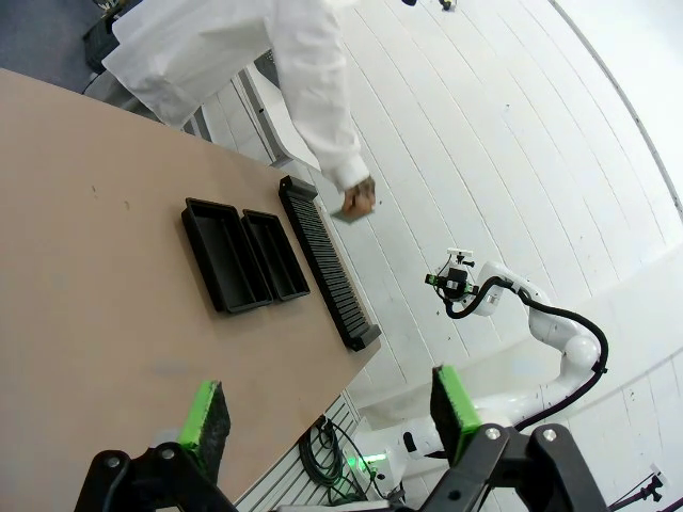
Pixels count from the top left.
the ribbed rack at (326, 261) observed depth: 39.6 inches.
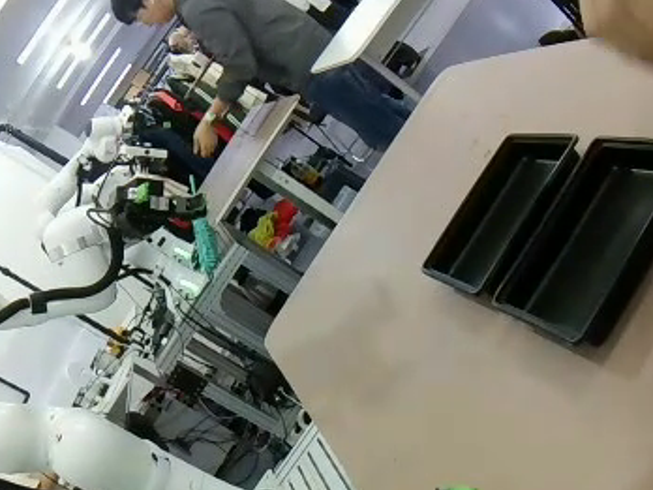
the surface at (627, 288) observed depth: 19.1 inches.
